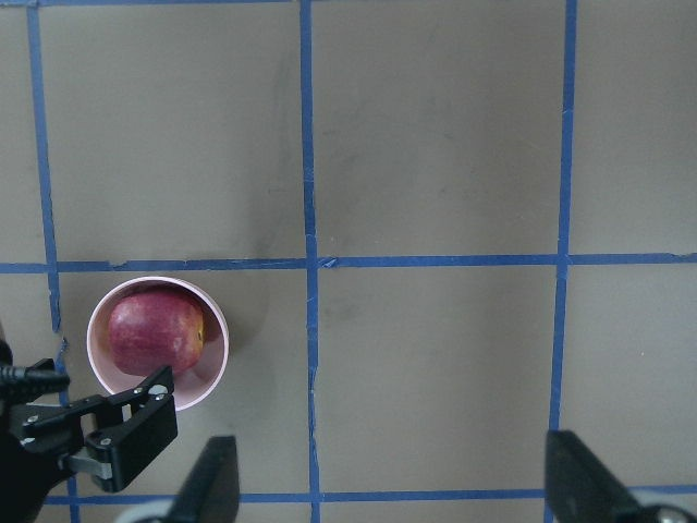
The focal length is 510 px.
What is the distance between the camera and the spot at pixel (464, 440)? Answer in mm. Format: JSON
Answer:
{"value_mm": 495}
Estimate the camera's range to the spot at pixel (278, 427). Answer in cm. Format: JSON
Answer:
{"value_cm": 49.3}
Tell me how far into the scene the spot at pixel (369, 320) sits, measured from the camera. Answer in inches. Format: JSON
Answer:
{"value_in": 18.8}
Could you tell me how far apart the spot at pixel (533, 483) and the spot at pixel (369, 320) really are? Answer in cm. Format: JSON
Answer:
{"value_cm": 23.4}
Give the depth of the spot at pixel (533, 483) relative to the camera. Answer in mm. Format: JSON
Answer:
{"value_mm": 503}
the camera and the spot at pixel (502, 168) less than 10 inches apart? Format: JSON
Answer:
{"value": false}
